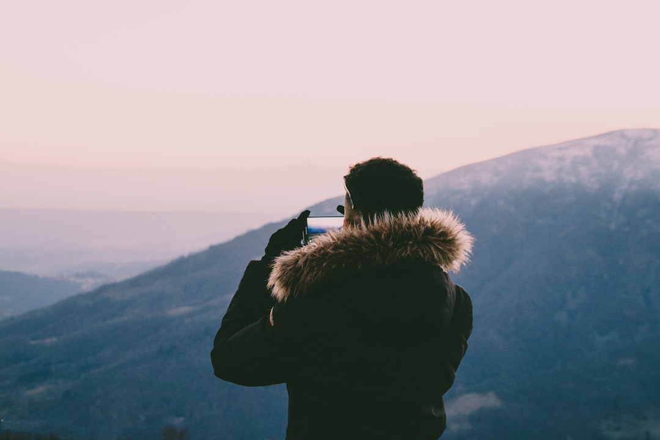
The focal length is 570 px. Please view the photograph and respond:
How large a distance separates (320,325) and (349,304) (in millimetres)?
160

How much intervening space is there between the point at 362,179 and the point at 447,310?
2.31 ft

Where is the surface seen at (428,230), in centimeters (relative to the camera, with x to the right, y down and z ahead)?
(46, 5, 263)

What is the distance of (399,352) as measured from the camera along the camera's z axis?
2.54 meters

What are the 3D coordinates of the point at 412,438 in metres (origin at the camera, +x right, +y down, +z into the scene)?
(0.38, 1.00, 2.62)

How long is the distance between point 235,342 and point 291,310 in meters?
0.34

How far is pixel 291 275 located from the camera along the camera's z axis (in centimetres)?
255

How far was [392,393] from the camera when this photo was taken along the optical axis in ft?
8.38

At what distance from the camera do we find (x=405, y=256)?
8.35ft

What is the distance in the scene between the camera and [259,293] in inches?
111

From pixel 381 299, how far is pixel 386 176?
565mm

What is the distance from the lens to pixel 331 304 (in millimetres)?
2480

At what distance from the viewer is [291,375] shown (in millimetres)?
2617

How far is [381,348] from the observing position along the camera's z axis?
252 cm

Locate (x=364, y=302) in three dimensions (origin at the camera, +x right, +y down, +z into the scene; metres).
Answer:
(0.15, 0.36, 2.46)

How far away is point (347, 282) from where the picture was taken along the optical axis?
8.13ft

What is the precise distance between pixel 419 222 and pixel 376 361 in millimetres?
657

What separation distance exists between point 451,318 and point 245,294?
1015mm
